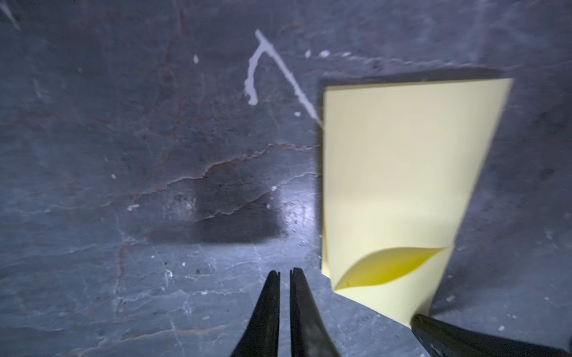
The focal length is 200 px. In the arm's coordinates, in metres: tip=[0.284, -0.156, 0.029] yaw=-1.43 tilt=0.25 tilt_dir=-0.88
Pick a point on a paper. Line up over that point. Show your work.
Paper: at (408, 135)
Spot straight below the gripper: (275, 253)
Gap right in the picture ~ 0.068 m
Gap up in the picture ~ 0.061 m
Picture right, in the arm's axes = (cos(yaw), sin(yaw)) = (cos(-1.43), sin(-1.43)) = (0.140, -0.990)
Picture up, in the arm's axes = (-sin(yaw), cos(yaw)) = (0.990, 0.140)
Move = gap right * picture right + gap up * picture up = 0.068 * (0.140, -0.990) + 0.061 * (0.990, 0.140) = (0.070, -0.059) m
Target = tip + move = (0.284, -0.156) + (0.070, -0.059) = (0.354, -0.215) m
Distance to move = sqrt(0.070**2 + (-0.059)**2) = 0.092 m
Lined up before moving (within 0.02 m)? 0.092 >= 0.02, so no
